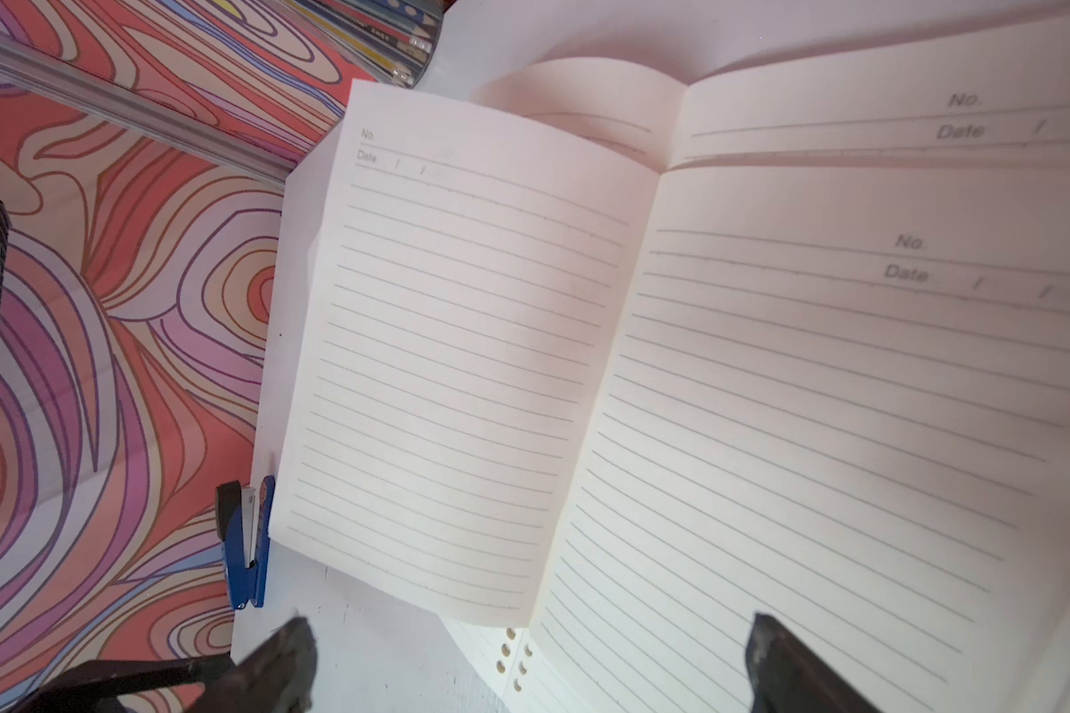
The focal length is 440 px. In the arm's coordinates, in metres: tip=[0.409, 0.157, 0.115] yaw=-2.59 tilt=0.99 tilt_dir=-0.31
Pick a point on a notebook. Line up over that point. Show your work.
Notebook: at (675, 401)
Going straight down, the gripper lands at: (724, 583)
Error right in the image: about -0.013 m
Error up in the image: about 0.064 m
Image right, in the arm's axes = (cos(yaw), sin(yaw)) = (cos(-2.59), sin(-2.59)) = (-0.852, -0.524)
Image up, in the arm's axes = (-sin(yaw), cos(yaw)) = (0.524, -0.852)
Move = error right * image right + error up * image up = -0.013 * (-0.852, -0.524) + 0.064 * (0.524, -0.852) = (0.045, -0.048) m
New position = tip + move = (0.409, 0.157) + (0.045, -0.048) = (0.454, 0.109) m
Length of the move = sqrt(0.045^2 + (-0.048)^2) = 0.066 m
Lined up to begin with (within 0.02 m)? 0.066 >= 0.02, so no
